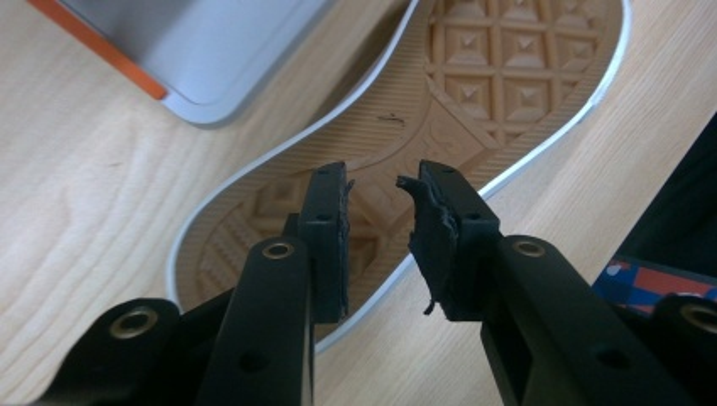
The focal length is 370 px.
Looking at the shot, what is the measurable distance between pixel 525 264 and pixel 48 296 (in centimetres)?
22.7

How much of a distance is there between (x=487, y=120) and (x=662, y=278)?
18.8 cm

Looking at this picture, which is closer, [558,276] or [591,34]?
[558,276]

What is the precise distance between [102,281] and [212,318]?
0.16 metres

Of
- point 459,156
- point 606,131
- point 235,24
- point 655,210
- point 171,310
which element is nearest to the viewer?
point 171,310

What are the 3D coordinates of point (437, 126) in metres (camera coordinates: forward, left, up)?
(0.143, -0.031, 0.030)

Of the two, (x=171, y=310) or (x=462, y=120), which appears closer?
(x=171, y=310)

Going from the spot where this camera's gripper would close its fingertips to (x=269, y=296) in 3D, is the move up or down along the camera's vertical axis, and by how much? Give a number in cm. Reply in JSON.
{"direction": "down", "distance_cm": 2.1}

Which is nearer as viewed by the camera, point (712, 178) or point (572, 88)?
point (572, 88)

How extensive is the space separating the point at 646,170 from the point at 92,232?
31.4 centimetres

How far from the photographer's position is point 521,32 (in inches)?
6.14

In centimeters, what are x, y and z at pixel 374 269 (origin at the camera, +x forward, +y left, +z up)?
(12.1, -0.5, -2.2)

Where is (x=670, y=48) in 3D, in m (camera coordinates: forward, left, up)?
(0.220, -0.189, 0.094)

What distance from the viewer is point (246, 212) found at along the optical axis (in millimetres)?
119

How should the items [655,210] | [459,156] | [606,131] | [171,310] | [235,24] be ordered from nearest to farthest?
[171,310]
[459,156]
[235,24]
[606,131]
[655,210]

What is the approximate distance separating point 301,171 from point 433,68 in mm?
71

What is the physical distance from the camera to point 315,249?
0.269 feet

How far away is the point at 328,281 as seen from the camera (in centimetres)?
8.4

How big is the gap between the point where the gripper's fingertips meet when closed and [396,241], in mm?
24

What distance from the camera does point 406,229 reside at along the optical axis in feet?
0.40

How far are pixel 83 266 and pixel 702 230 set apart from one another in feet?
1.21

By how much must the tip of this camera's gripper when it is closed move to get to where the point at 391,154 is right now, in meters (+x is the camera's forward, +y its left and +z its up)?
(0.031, -0.008, 0.014)

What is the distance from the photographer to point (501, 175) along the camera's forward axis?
0.14 meters

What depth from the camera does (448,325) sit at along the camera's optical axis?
20.4 cm

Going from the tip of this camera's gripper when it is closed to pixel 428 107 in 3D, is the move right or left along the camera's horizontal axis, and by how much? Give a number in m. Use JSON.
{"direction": "right", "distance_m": 0.023}

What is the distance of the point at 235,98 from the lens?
18.7 cm

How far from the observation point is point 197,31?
0.19 m
